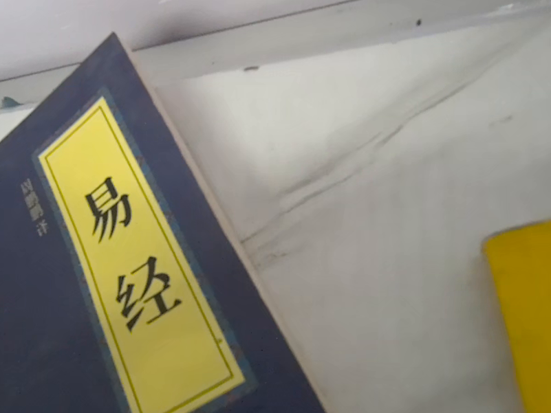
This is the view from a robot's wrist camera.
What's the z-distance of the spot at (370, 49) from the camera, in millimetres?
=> Close to 150 millimetres.
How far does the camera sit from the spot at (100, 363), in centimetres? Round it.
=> 11 centimetres.
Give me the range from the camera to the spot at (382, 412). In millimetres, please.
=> Somewhere near 113 millimetres.
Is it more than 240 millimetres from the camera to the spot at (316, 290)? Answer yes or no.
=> no
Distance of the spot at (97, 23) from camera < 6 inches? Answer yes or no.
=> no
